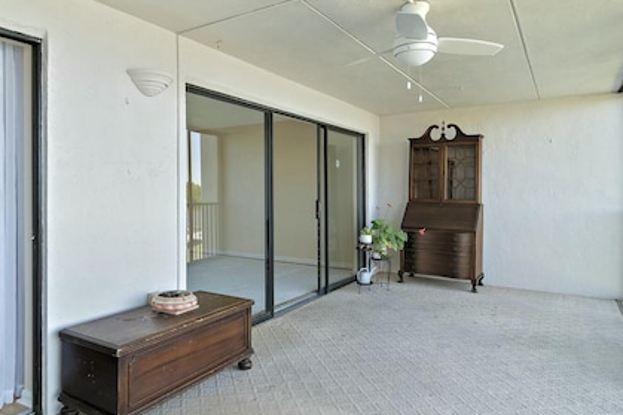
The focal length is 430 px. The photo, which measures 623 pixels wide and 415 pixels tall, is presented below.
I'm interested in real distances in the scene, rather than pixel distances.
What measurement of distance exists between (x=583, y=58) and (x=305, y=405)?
352cm

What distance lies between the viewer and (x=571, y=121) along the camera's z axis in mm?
5253

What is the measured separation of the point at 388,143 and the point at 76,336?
5.02 meters

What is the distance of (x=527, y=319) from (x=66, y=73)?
434 centimetres

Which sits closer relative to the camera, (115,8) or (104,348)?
(104,348)

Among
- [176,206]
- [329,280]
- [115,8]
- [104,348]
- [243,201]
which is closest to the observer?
[104,348]

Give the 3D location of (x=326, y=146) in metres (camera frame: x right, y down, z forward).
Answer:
(0.16, -0.73, 5.16)

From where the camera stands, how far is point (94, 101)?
243 cm

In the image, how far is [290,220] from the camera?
4.82m

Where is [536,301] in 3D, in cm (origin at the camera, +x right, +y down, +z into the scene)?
(243, 102, 497)

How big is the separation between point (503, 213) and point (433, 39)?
365 cm

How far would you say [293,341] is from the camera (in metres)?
3.55

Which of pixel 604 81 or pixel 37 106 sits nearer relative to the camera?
pixel 37 106

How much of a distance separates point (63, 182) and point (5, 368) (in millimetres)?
1107

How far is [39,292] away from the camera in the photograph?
2.21 meters

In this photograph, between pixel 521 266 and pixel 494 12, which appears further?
pixel 521 266

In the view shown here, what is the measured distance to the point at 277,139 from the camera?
14.2 ft

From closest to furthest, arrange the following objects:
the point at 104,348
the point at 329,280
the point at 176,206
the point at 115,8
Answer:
the point at 104,348 → the point at 115,8 → the point at 176,206 → the point at 329,280

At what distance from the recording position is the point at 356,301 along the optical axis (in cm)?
486

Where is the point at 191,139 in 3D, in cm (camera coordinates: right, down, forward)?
(-95, -54, 328)

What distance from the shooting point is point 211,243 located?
3656 millimetres

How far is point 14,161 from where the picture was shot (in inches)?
90.4

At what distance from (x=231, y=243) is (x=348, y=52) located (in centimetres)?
192
